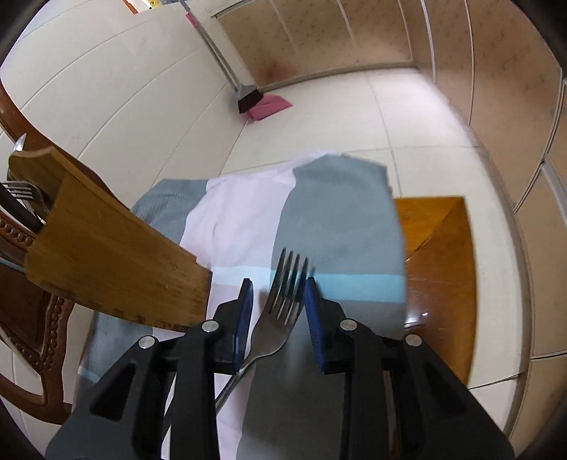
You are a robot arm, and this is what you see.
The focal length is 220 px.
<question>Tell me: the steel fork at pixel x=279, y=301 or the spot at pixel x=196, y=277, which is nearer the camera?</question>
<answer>The steel fork at pixel x=279, y=301</answer>
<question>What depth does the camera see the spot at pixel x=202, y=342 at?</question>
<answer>6.5cm</answer>
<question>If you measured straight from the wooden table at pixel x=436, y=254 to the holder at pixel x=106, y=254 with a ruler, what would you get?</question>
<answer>19.9cm</answer>
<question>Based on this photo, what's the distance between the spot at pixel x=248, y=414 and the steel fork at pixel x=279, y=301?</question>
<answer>8.1cm</answer>
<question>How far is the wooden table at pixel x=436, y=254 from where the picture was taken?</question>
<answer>11.2cm</answer>
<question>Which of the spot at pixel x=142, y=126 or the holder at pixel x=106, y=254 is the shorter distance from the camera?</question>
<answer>The holder at pixel x=106, y=254</answer>
